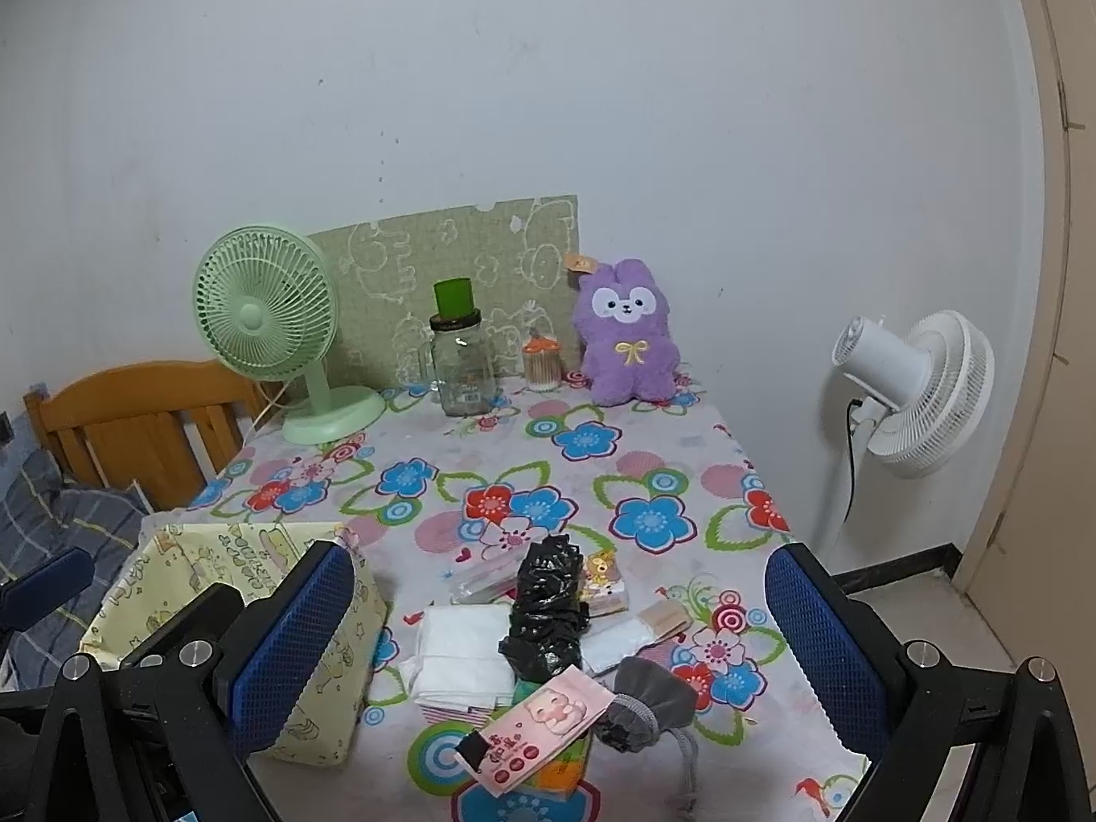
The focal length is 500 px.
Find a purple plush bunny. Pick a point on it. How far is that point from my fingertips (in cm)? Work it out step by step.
Where the fingertips would meet: at (563, 542), depth ≈ 12.9 cm
Purple plush bunny: at (623, 314), depth ≈ 68.3 cm
Ahead = object depth - fingertip depth = 68.3 - 12.9 = 55.4 cm
Right of the fingertips ≈ 8.9 cm
Down from the fingertips ≈ -16.5 cm
Distance = √(ahead² + right² + down²) = √(55.4² + 8.9² + (-16.5)²) = 58.5 cm
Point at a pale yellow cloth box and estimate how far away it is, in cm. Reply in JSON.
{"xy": [190, 556], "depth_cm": 33.5}
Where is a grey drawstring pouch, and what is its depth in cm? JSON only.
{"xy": [654, 701], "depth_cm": 25.3}
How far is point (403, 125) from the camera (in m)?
0.65
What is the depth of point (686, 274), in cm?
76.4
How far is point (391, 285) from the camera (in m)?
0.76
